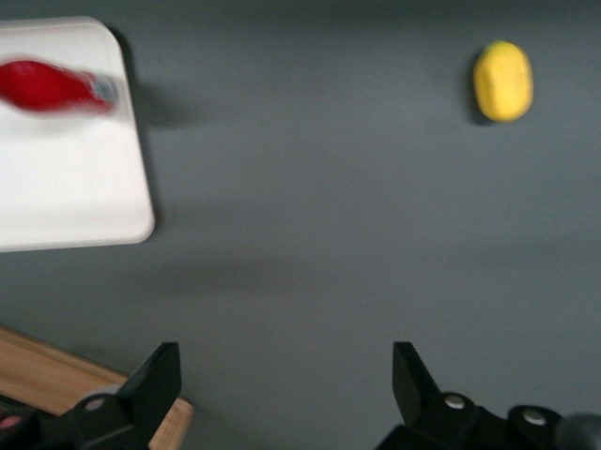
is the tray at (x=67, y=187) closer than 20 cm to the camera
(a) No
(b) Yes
(a)

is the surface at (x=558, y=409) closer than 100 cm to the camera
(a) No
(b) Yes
(b)

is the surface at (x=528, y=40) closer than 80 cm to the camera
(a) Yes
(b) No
(a)

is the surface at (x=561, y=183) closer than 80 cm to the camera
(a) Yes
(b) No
(a)

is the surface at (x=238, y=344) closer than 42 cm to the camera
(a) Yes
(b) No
(b)

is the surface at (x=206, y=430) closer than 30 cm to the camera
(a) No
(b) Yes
(a)

